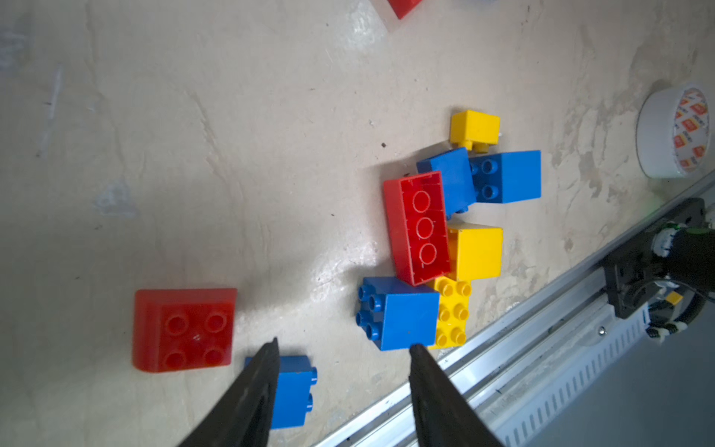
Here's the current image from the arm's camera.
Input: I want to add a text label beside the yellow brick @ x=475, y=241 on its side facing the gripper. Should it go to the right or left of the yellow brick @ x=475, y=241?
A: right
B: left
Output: B
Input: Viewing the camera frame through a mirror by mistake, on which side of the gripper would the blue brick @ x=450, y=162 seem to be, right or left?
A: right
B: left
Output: B
